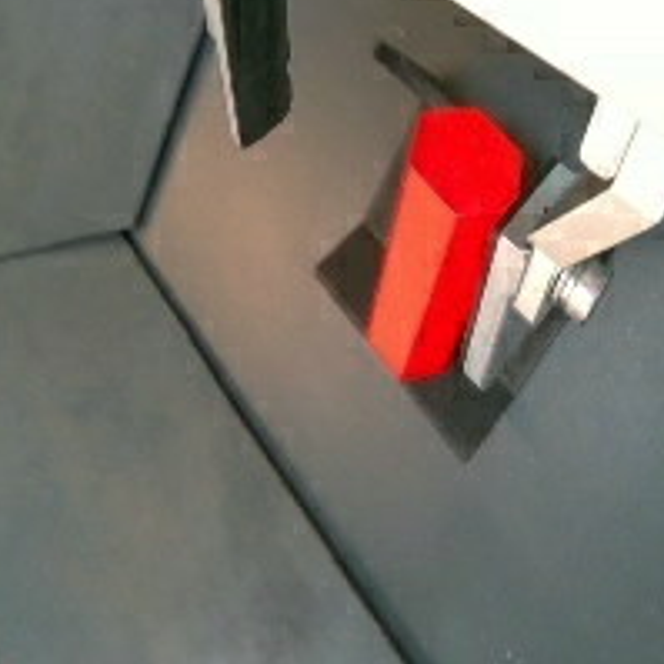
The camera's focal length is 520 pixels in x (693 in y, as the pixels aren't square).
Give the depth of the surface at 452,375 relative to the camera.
Depth: 0.288 m.
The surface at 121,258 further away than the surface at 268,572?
yes
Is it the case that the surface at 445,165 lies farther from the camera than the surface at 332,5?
no
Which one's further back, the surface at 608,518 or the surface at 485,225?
The surface at 608,518, by depth.
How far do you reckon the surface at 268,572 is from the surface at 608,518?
It's about 0.212 m.
